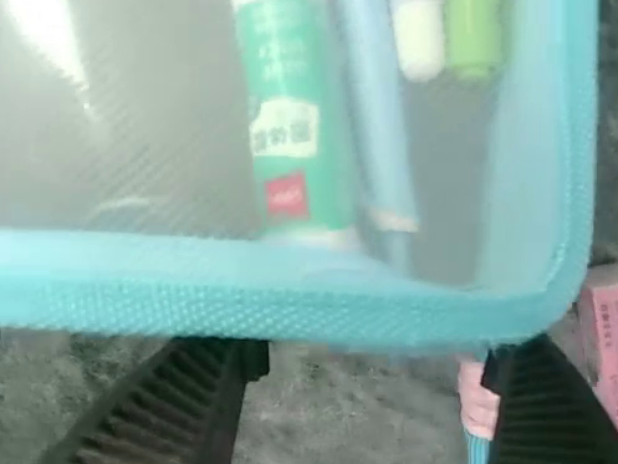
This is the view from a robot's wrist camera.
Input: Identify the one closer to the camera: pixel x=132, y=296 or pixel x=78, y=453.
Output: pixel x=78, y=453
Input: At what distance from the camera does pixel x=157, y=67 appear?
Output: around 0.145 m
Input: distance pixel x=157, y=67 and pixel x=571, y=431
Output: around 0.123 m
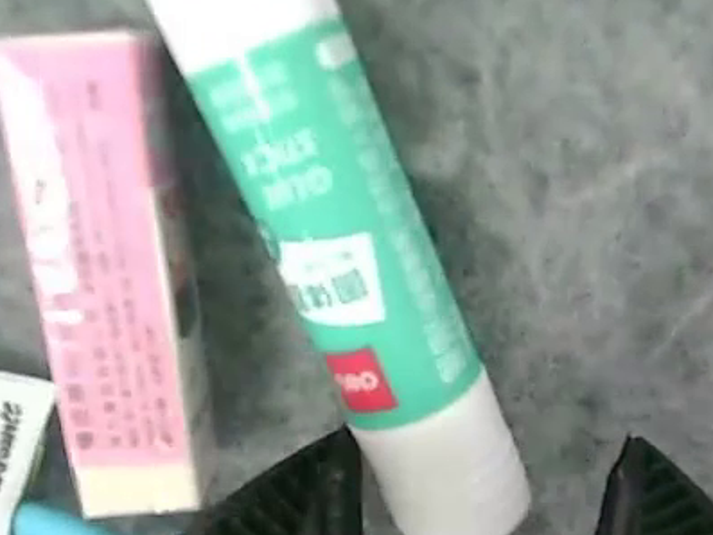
Input: Identify the one closer to the camera: the pink eraser box at x=110, y=259 or pixel x=681, y=381.
Output: the pink eraser box at x=110, y=259
Input: At what distance from the camera does pixel x=88, y=340 appear?
Output: around 0.100 m
Input: distance the pink eraser box at x=110, y=259 and pixel x=478, y=157
Output: around 0.049 m
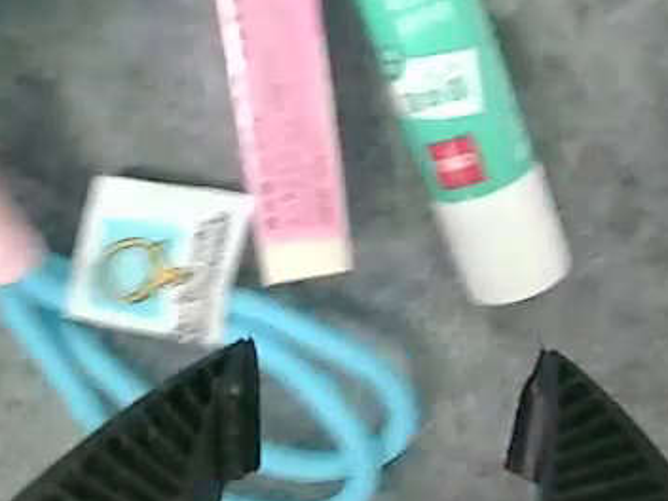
Input: At what distance from the camera does the glue stick at x=439, y=67 appear?
Output: around 0.141 m
Input: distance the glue stick at x=439, y=67 and pixel x=460, y=380
Output: around 0.069 m
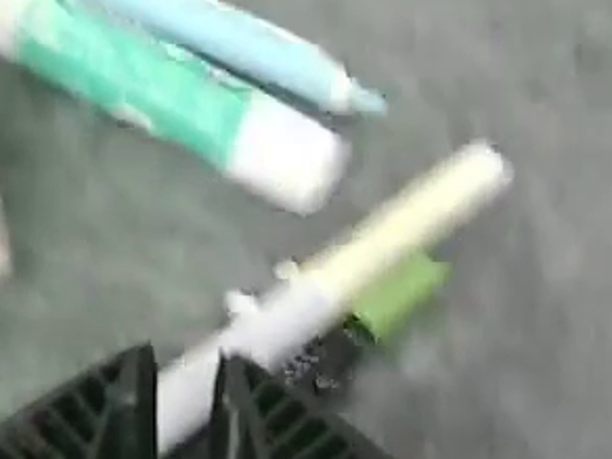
Input: At what distance from the camera does the green marker at x=390, y=296 appear?
Output: around 0.206 m
Input: distance the yellow cap at x=386, y=233 and the green marker at x=390, y=296
Output: around 0.014 m
